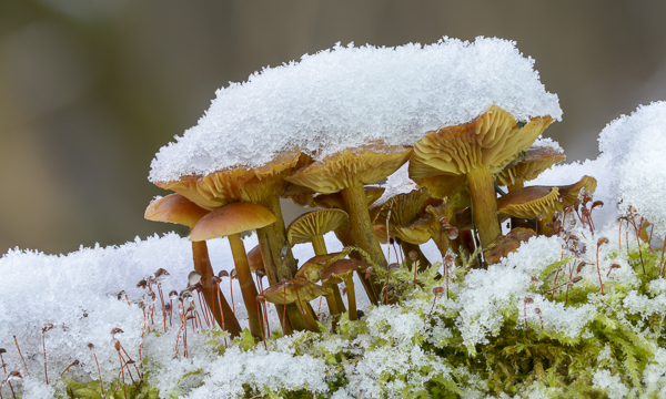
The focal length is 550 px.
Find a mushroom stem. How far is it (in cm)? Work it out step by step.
Pixel: (276, 261)
Endpoints: (265, 198), (295, 329)
Size in the image = sqrt((295 - 265)**2 + (329 - 198)**2) = 134 px
Physical size ~ 3.0 cm
Depth = focal length * physical size / size in the image = 550 * 3.0 / 134 = 12.3 cm
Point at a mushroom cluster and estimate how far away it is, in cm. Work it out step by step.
Pixel: (363, 162)
Endpoints: (147, 215), (553, 145)
Size in the image = sqrt((553 - 147)**2 + (215 - 145)**2) = 412 px
Physical size ~ 8.6 cm
Depth = focal length * physical size / size in the image = 550 * 8.6 / 412 = 11.5 cm
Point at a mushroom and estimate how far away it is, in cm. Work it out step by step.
Pixel: (260, 194)
Endpoints: (226, 170), (311, 309)
Size in the image = sqrt((311 - 226)**2 + (309 - 170)**2) = 163 px
Physical size ~ 3.4 cm
Depth = focal length * physical size / size in the image = 550 * 3.4 / 163 = 11.5 cm
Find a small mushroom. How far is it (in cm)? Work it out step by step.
Pixel: (476, 159)
Endpoints: (415, 181), (550, 116)
Size in the image = sqrt((550 - 415)**2 + (181 - 116)**2) = 150 px
Physical size ~ 3.0 cm
Depth = focal length * physical size / size in the image = 550 * 3.0 / 150 = 11.0 cm
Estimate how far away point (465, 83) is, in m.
0.104
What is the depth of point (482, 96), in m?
0.101
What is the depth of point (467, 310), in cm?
9.6
